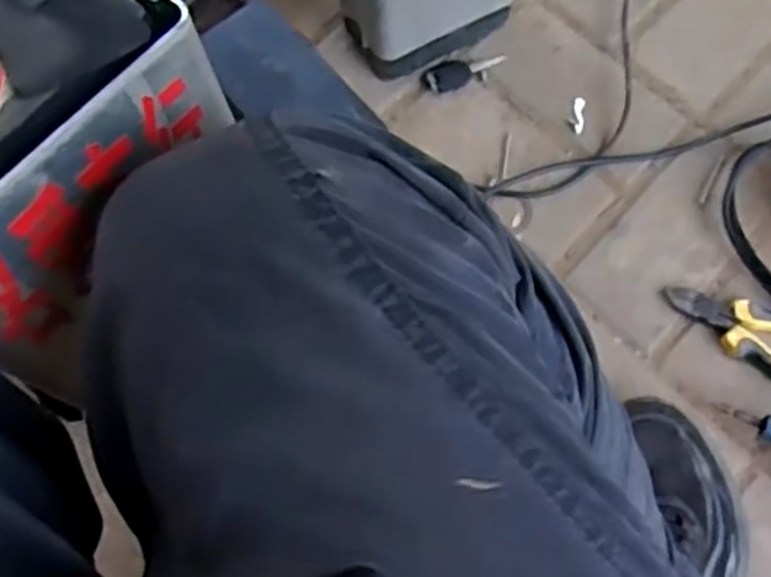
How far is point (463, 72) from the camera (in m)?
0.721
